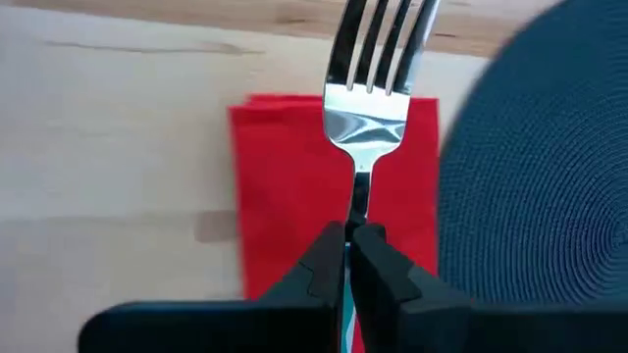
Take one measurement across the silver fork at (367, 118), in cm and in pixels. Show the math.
True size ≈ 3.1 cm
Endpoints: (323, 106), (404, 128)
Apparent size = √((404 − 323)² + (128 − 106)²) = 84 px
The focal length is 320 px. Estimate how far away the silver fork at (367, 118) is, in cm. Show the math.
Depth = focal length × true size ÷ apparent size = 320 × 3.1 ÷ 84 = 11.8 cm
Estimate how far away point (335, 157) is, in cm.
16.9
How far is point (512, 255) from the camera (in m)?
0.223
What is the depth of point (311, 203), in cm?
17.0
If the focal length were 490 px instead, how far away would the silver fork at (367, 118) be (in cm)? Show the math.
Depth = focal length × true size ÷ apparent size = 490 × 3.1 ÷ 84 = 18.1 cm
